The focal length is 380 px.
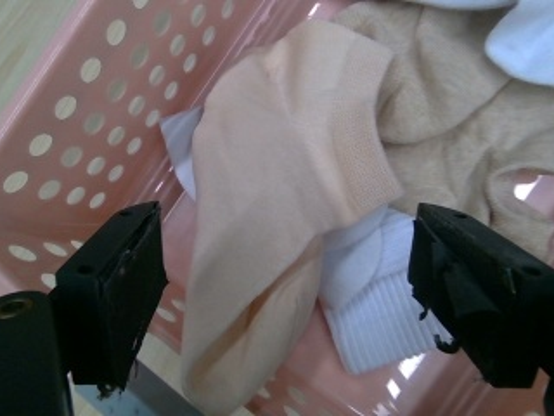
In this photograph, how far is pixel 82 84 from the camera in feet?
0.402

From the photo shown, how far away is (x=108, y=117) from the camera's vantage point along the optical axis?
5.58 inches

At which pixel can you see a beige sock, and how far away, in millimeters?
[461, 111], 156 millimeters

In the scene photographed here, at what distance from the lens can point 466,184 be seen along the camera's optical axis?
6.42 inches

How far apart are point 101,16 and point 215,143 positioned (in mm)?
58

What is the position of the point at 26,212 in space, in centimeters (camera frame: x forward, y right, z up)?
(13.1, -9.1, -0.2)

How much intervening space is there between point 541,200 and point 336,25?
4.57 inches

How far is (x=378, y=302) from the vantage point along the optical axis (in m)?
0.162

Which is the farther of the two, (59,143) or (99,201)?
(99,201)

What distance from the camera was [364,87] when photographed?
5.75 inches

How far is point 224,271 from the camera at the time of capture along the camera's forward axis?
0.117 meters

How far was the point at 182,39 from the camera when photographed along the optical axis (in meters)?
0.154

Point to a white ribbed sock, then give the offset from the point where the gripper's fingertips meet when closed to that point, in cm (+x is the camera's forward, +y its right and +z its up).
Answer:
(369,300), offset (4.9, 3.6, -3.2)

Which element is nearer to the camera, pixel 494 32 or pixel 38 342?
pixel 38 342

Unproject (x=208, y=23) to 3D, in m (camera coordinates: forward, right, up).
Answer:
(0.163, -0.030, 0.081)

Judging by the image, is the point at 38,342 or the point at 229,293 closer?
the point at 38,342

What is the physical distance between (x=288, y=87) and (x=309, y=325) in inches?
4.16

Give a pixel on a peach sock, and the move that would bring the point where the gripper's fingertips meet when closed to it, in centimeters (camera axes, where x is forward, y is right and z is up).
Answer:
(288,174), offset (2.0, 0.1, 1.9)

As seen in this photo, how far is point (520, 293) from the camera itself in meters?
0.068

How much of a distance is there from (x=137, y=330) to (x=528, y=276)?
0.253ft
